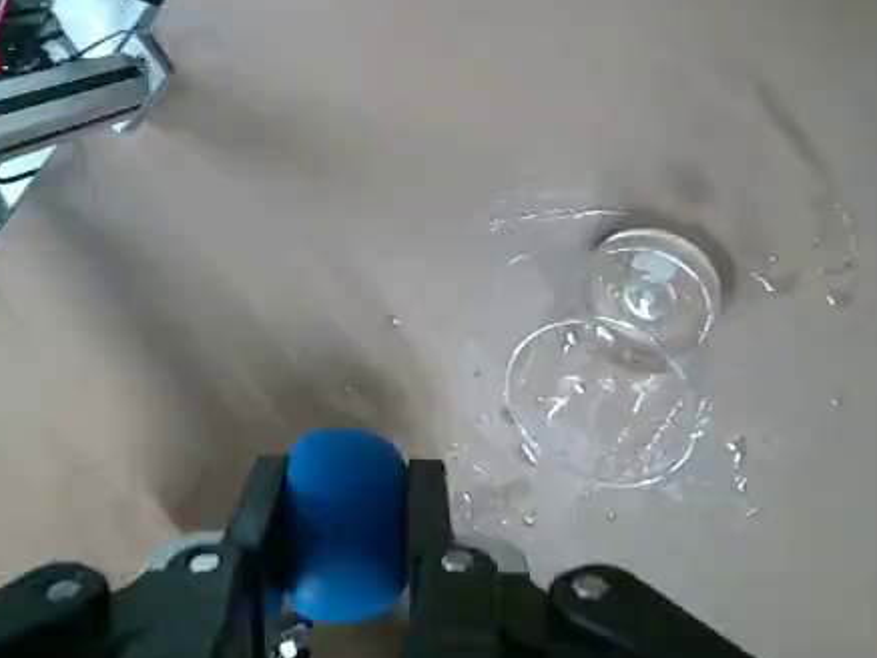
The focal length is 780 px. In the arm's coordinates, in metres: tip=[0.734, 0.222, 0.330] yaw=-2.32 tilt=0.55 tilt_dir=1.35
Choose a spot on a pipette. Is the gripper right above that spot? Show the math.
Pipette: at (344, 512)
Going straight down, the gripper lands at: (661, 122)
Gap right in the image ≈ 0.010 m (as if seen from straight overhead; perspective puts the point's pixel left of the landing spot)
Gap up in the image ≈ 0.014 m (as if seen from straight overhead; perspective puts the point's pixel below the landing spot)
Image right, in the arm's axes = (cos(yaw), sin(yaw)) = (cos(-2.32), sin(-2.32)) = (-0.681, -0.732)
Image up, in the arm's axes = (-sin(yaw), cos(yaw)) = (0.732, -0.681)
Move = gap right × image right + gap up × image up = 0.010 × (-0.681, -0.732) + 0.014 × (0.732, -0.681) = (0.003, -0.017) m
Target = tip + move = (0.734, 0.222) + (0.003, -0.017) = (0.737, 0.205) m
Distance to move = √(0.003² + (-0.017)²) = 0.017 m
Lined up (within 0.02 m)? 0.017 < 0.02, so yes
